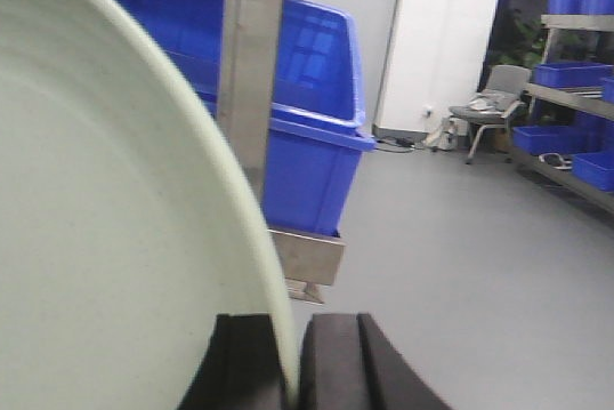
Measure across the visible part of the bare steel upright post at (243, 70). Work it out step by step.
True span ≈ 6.1 cm
Edge pixels: (219, 68), (274, 73)
Span in the image = √((274 - 219)² + (73 - 68)²) = 55 px
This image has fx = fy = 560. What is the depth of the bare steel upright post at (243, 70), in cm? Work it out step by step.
Depth = focal length × true span / span in the image = 560 × 6.1 / 55 = 62.1 cm
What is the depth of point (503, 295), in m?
2.37
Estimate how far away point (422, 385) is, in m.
0.09
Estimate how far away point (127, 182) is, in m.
0.14
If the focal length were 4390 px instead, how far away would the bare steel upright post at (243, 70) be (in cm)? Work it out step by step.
Depth = focal length × true span / span in the image = 4390 × 6.1 / 55 = 486.9 cm
